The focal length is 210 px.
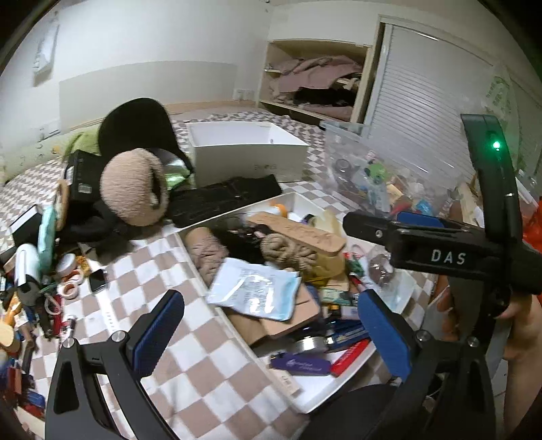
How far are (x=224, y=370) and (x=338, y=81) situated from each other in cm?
129.8

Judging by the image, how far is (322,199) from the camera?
0.538 m

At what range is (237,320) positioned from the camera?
0.223 metres

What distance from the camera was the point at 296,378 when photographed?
0.674 ft

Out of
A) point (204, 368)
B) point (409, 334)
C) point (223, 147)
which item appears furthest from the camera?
point (223, 147)

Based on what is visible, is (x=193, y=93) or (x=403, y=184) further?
(x=193, y=93)

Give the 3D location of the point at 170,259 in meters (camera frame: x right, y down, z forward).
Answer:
(-0.166, 0.045, 0.321)

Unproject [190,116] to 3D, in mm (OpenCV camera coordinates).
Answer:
(-465, -680, 1027)

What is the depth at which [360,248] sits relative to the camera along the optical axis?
355mm

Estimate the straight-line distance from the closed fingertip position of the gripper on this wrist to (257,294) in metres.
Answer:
0.104

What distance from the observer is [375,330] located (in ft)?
0.281

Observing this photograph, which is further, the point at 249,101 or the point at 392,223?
the point at 249,101

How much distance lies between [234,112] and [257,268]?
124.5cm

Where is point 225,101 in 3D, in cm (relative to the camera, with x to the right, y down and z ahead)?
(-30.6, -90.8, 121.8)

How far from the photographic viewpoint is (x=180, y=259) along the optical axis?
1.068 ft

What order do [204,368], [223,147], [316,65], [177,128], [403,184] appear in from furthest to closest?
[316,65], [177,128], [223,147], [403,184], [204,368]

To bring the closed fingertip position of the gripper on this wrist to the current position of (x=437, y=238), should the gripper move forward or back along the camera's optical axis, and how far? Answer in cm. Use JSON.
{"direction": "back", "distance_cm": 5.2}

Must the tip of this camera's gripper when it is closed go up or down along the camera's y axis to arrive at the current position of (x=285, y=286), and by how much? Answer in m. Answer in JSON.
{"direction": "down", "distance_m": 0.027}

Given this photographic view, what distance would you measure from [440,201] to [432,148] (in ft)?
2.191

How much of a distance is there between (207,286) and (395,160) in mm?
401

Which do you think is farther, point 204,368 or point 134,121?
point 134,121

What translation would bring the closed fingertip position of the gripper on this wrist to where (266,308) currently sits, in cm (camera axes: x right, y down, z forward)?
(-0.2, 4.8, 8.5)

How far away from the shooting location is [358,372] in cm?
21.7

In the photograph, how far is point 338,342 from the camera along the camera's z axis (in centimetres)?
23.3

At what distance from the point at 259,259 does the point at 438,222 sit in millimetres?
233

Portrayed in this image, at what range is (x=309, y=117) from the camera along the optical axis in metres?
1.216

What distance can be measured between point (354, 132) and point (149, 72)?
44.19 inches
